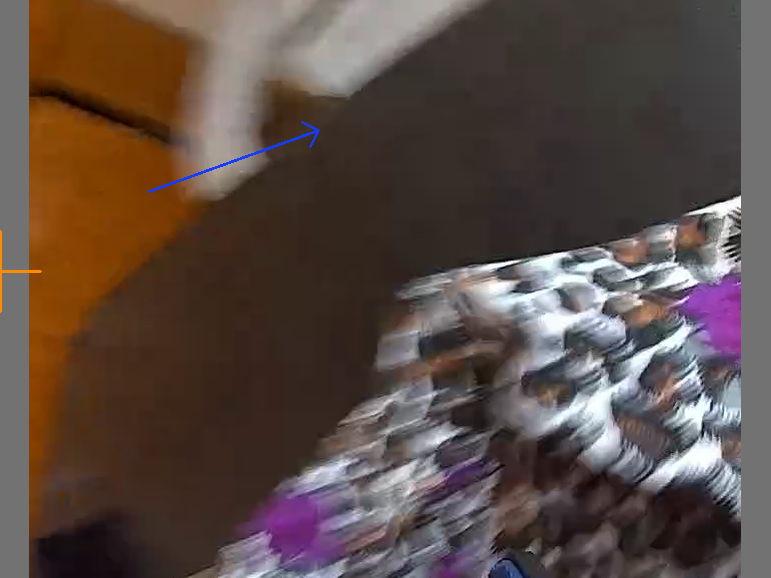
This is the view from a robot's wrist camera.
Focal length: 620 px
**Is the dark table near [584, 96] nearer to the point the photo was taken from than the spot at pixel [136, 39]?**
Yes.

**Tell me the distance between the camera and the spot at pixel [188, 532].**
About 29.1cm.

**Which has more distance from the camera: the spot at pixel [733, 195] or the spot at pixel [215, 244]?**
The spot at pixel [215, 244].

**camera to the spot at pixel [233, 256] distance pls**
About 36.6cm.

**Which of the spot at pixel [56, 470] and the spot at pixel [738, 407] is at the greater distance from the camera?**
The spot at pixel [56, 470].

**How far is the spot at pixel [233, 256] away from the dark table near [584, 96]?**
About 23.7cm.

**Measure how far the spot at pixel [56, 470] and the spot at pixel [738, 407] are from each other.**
About 58.7cm.

